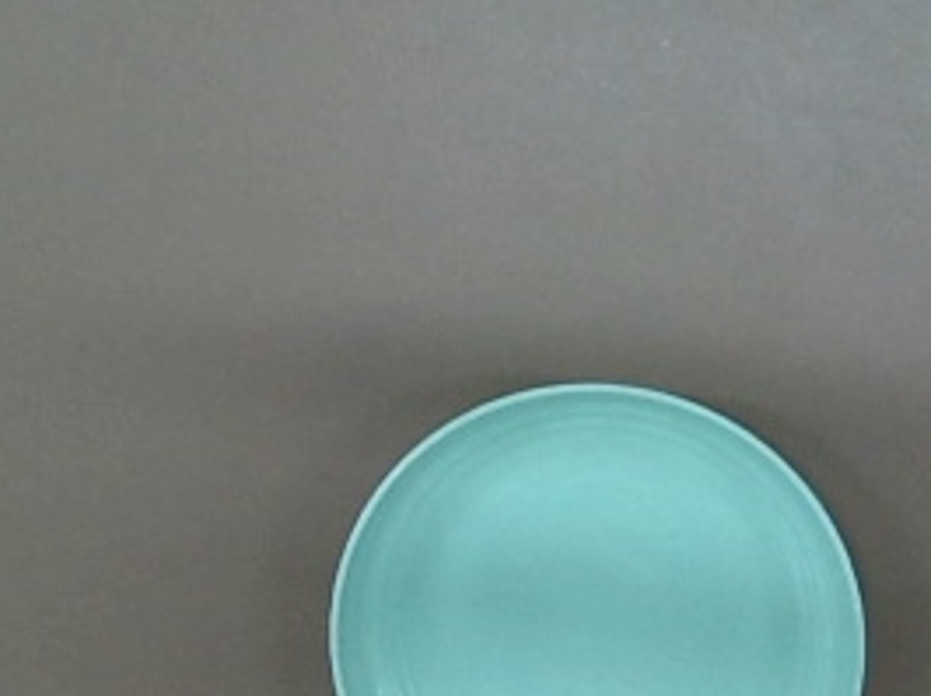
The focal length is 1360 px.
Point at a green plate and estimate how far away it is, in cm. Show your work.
Pixel: (593, 596)
Endpoints: (334, 641), (862, 641)
Size in the image = 862 - 334 = 528 px
Real size ≈ 19.6 cm
Distance from the camera = focal length * real size / size in the image = 1360 * 19.6 / 528 = 50.5 cm
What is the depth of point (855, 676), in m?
0.494
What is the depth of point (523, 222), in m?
0.507
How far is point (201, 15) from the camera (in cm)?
50.4
